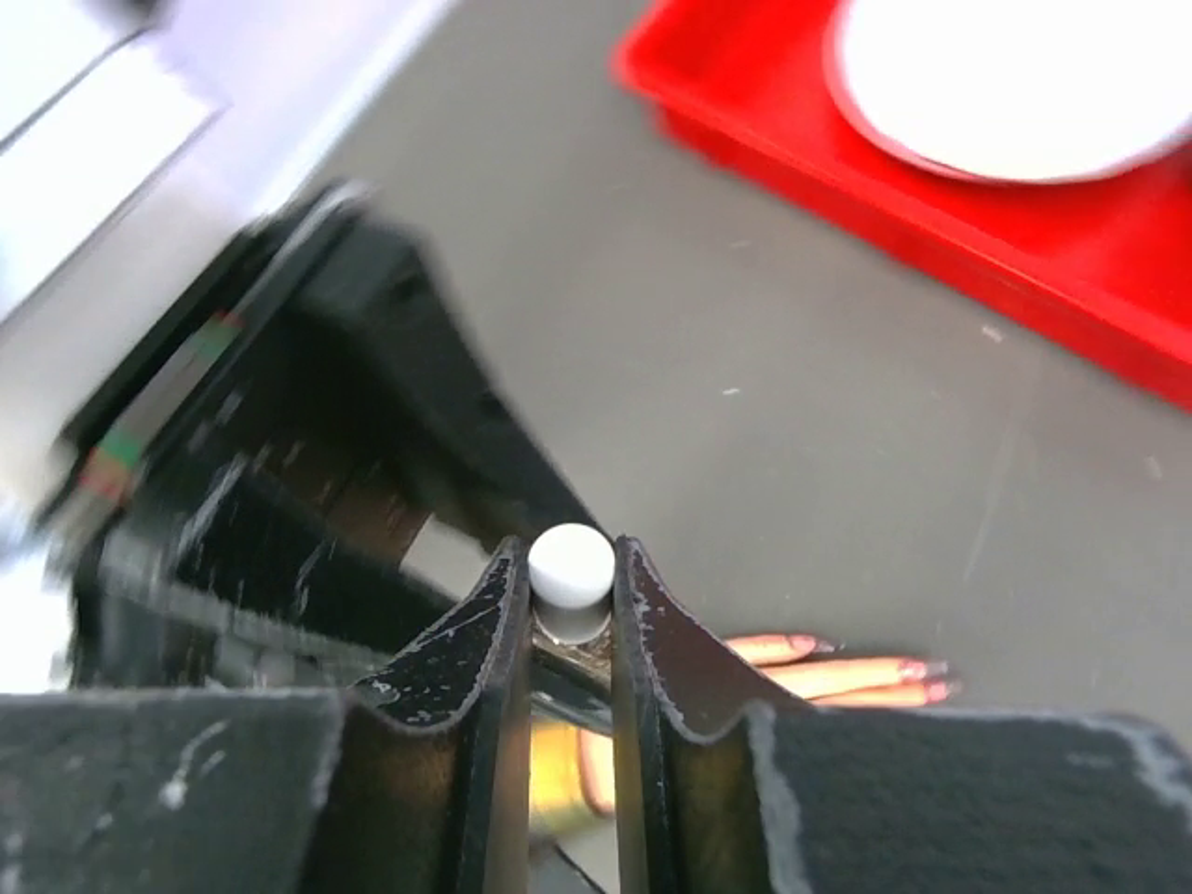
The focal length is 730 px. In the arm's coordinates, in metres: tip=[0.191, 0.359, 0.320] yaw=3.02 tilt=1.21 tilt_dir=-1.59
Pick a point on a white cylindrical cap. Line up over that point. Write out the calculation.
White cylindrical cap: at (572, 563)
Going straight down, the gripper lands at: (577, 552)
Error right in the picture ≈ 0.005 m
Error up in the picture ≈ -0.006 m
Picture right, in the arm's axes = (cos(yaw), sin(yaw)) = (cos(3.02), sin(3.02)) = (-0.993, 0.121)
Picture up, in the arm's axes = (-sin(yaw), cos(yaw)) = (-0.121, -0.993)
Move = error right * picture right + error up * picture up = 0.005 * (-0.993, 0.121) + (-0.006) * (-0.121, -0.993) = (-0.004, 0.007) m
New position = tip + move = (0.191, 0.359) + (-0.004, 0.007) = (0.187, 0.366) m
Length of the move = sqrt((-0.004)^2 + 0.007^2) = 0.008 m
Lined up already (within 0.02 m)? 0.008 < 0.02, so yes
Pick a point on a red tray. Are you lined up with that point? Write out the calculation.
Red tray: at (1086, 261)
Going straight down, the gripper lands at: (577, 552)
Error right in the picture ≈ 0.237 m
Error up in the picture ≈ 0.222 m
Picture right, in the arm's axes = (cos(yaw), sin(yaw)) = (cos(3.02), sin(3.02)) = (-0.993, 0.121)
Picture up, in the arm's axes = (-sin(yaw), cos(yaw)) = (-0.121, -0.993)
Move = error right * picture right + error up * picture up = 0.237 * (-0.993, 0.121) + 0.222 * (-0.121, -0.993) = (-0.262, -0.192) m
New position = tip + move = (0.191, 0.359) + (-0.262, -0.192) = (-0.071, 0.167) m
Length of the move = sqrt((-0.262)^2 + (-0.192)^2) = 0.325 m
Lined up (within 0.02 m)? 0.325 >= 0.02, so no
